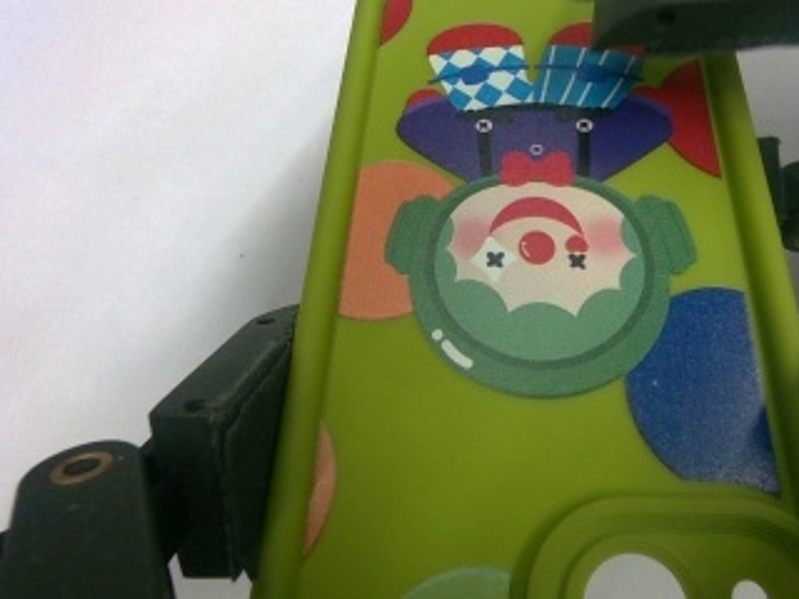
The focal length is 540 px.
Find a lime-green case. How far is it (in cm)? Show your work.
Position in the image: (553, 418)
Edge pixels: (303, 299), (792, 299)
Span in the image = 792 - 303 = 489 px
True span: about 6.8 cm
Depth = focal length * true span / span in the image = 540 * 6.8 / 489 = 7.5 cm
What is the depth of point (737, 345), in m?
0.073
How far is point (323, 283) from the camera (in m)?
0.078
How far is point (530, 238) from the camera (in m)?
0.080
